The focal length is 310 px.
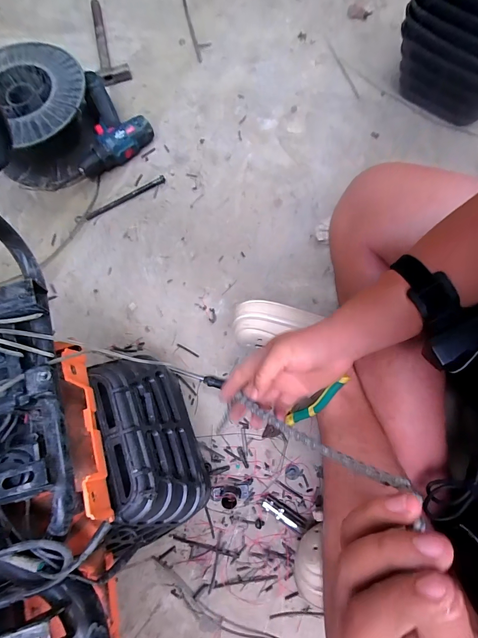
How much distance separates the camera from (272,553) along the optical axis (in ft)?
1.50

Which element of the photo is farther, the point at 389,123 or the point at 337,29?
the point at 337,29

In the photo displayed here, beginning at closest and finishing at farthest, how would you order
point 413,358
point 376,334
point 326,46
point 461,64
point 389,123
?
point 376,334
point 413,358
point 461,64
point 389,123
point 326,46

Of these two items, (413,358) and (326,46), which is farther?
(326,46)

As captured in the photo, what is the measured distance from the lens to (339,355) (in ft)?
1.05

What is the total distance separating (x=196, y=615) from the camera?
1.412 ft

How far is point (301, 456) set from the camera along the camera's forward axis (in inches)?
20.06

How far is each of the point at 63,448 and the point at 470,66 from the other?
943 mm

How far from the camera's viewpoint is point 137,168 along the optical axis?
0.78 m

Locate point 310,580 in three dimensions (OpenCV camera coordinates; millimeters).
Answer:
(94, 347, 356)

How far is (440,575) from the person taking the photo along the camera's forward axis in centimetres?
11.3

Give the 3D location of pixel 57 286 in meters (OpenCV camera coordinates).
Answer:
(-0.380, -0.057, 0.685)

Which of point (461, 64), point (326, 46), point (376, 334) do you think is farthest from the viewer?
point (326, 46)

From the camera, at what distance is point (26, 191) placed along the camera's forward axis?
30.52 inches

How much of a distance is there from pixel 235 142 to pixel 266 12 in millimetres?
510

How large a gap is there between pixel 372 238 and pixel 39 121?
69.2cm

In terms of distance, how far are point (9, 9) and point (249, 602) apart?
1660 mm

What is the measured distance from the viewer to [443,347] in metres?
0.30

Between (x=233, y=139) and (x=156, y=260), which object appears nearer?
(x=156, y=260)

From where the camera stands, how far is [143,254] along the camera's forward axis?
0.70m

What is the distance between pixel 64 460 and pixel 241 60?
40.69 inches

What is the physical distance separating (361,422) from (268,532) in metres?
0.25

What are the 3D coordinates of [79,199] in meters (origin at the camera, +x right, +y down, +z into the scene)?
(-0.355, -0.254, 0.757)
